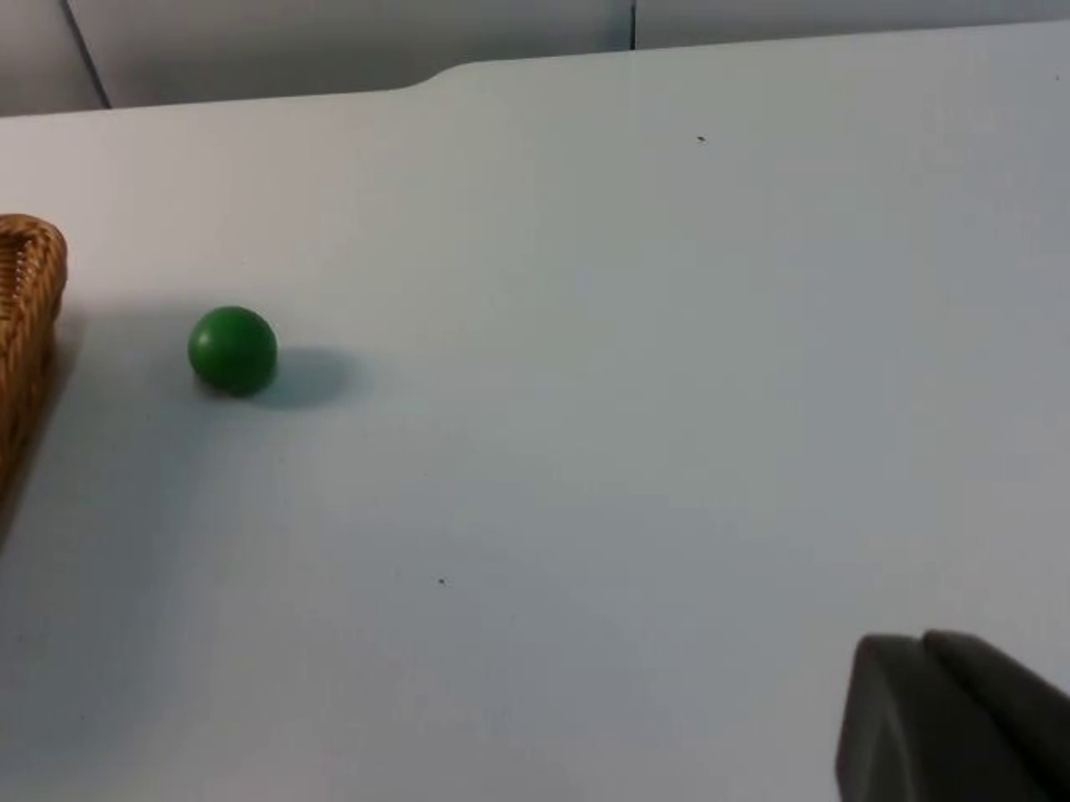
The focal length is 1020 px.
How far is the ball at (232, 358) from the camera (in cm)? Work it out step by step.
Physical size: about 4.4 cm
Edges: (232, 306), (232, 395)
Size in pixels = 395 - 306 = 89 px
Distance from the camera = focal length * physical size / size in pixels = 1020 * 4.4 / 89 = 50.4 cm
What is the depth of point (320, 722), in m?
0.403
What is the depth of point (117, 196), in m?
0.649
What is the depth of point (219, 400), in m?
0.524
